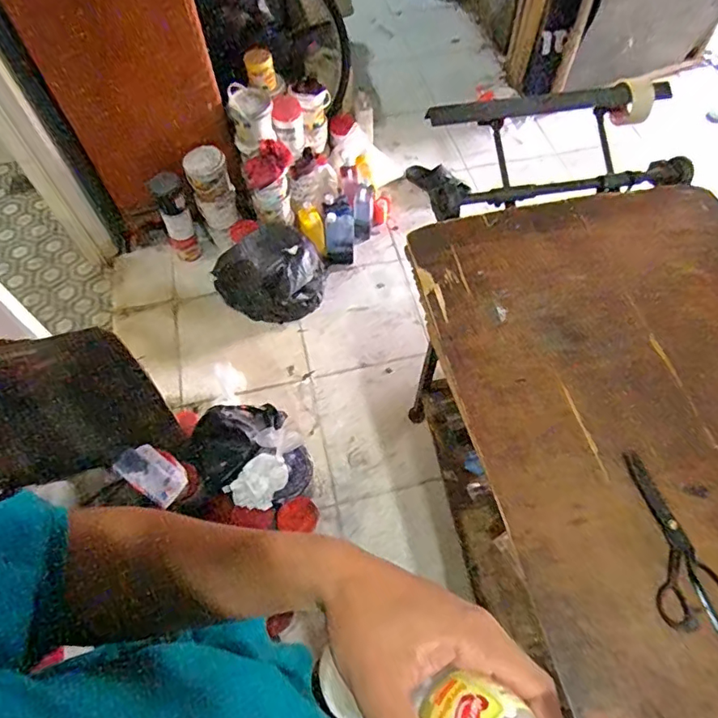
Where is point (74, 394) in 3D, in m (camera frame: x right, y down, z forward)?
(-0.604, 0.075, 1.111)

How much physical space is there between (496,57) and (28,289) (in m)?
2.26

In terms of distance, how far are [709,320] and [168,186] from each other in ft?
5.03

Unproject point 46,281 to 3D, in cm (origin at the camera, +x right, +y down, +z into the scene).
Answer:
(-115.4, -28.9, 192.2)

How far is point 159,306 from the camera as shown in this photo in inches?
72.12

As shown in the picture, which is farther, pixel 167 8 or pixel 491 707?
pixel 167 8

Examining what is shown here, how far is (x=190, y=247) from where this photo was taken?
6.073 ft

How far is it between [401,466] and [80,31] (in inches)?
53.07

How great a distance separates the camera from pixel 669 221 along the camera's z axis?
3.034 ft

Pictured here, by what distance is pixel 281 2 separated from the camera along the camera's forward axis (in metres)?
1.67

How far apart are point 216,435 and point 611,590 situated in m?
0.98

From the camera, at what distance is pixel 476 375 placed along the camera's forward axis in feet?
2.56

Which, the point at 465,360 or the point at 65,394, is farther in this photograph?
the point at 65,394

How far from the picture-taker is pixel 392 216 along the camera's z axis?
197.0cm

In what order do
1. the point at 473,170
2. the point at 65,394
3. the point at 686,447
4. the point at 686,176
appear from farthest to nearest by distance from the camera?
the point at 473,170, the point at 65,394, the point at 686,176, the point at 686,447

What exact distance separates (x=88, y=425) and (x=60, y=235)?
108.9 cm

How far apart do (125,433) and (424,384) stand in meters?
0.75

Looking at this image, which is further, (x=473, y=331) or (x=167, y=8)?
(x=167, y=8)

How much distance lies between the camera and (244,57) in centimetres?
165.5

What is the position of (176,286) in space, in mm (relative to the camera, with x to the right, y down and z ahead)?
(-641, -258, 1823)

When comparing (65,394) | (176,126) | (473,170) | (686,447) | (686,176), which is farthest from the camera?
(473,170)

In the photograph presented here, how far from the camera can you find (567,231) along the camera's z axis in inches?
36.32

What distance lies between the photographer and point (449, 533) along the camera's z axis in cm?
143.4
